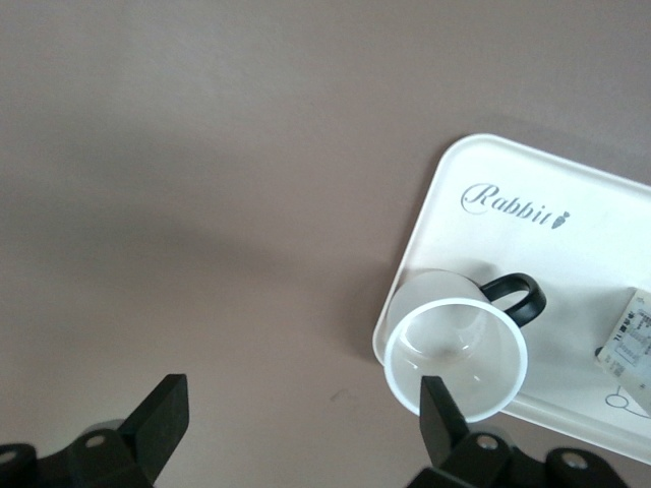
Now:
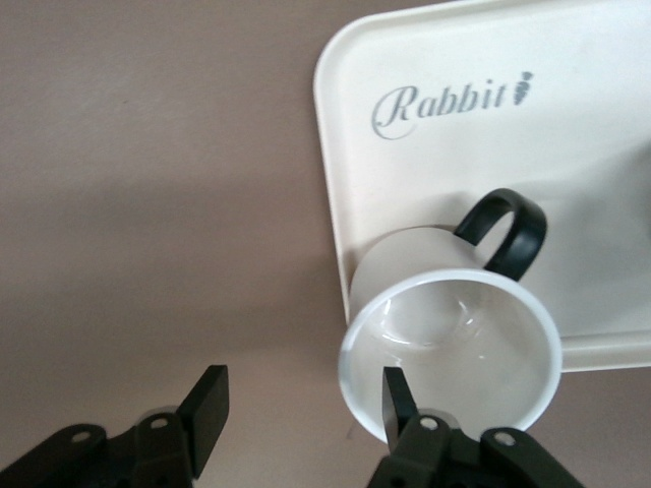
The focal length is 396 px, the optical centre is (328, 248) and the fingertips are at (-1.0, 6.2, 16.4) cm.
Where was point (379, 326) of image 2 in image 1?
[400, 328]
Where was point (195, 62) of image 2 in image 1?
[371, 104]
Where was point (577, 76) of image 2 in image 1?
[593, 229]
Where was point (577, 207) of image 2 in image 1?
[559, 308]
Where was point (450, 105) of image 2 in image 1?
[513, 209]
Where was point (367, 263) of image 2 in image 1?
[417, 282]
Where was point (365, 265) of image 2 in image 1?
[415, 283]
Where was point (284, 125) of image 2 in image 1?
[406, 170]
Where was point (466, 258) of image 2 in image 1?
[489, 303]
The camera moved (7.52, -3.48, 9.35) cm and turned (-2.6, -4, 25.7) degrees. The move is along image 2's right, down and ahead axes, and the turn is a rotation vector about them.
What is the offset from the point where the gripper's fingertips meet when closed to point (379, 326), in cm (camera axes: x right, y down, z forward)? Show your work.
In image 1: (400, 328)
Lens distortion: small
Without the rotation = (400, 328) rotated by (2.6, 4, -25.7) degrees = (452, 266)
Shift in x = 452 - 379 = 73 px
Pixels from centre = 452 - 328 = 124 px
Depth = (focal length * move right - pixels from centre * move ahead) / shift = (396 * 7.52 - 124 * 9.35) / 73 = (2977.92 - 1159.4) / 73 = 1818.52 / 73 = 24.9 cm
Right of the camera = (x - centre x) * depth / focal length = (379 - 328) * 24.9 / 396 = 3.2 cm
Down from the camera = (y - centre y) * depth / focal length = (326 - 248) * 24.9 / 396 = 4.9 cm
Offset = (right, down, depth) - fingertips = (3.2, 4.9, 24.9) - (-1.0, 6.2, 16.4) = (4.2, -1.3, 8.5) cm
Between the fingers? no
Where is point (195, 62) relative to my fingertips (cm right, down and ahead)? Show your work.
In image 1: (371, 104)
Lens distortion: small
Without the rotation = (371, 104) rotated by (2.6, 4, -25.7) degrees = (327, 72)
Shift in x = 327 - 195 = 132 px
Pixels from centre = 327 - 328 = -1 px
Depth = (focal length * move right - pixels from centre * move ahead) / shift = (396 * 7.52 - (-1) * 9.35) / 132 = (2977.92 - (-9.35)) / 132 = 2987.27 / 132 = 22.6 cm
Right of the camera ~ -7.7 cm
Down from the camera ~ -10.8 cm
Offset = (right, down, depth) - fingertips = (-7.7, -10.8, 22.6) - (-1.0, 6.2, 16.4) = (-6.7, -17.0, 6.2) cm
Between the fingers? no
